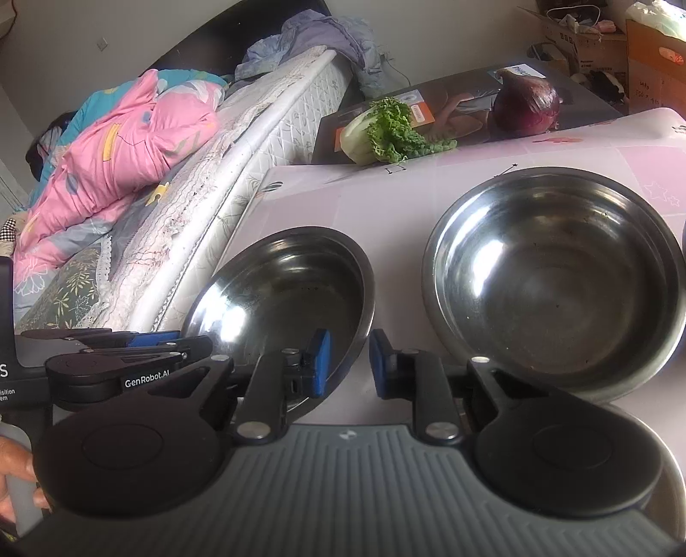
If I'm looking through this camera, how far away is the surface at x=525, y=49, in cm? Somewhere near 119 cm.
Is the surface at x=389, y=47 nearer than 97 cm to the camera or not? no
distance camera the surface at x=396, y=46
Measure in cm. I'd estimate 135 cm.
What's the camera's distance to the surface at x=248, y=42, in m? About 1.36 m.
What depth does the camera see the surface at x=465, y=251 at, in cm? Its depth is about 20 cm.
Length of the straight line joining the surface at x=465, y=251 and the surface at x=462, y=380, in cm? Close to 13 cm.
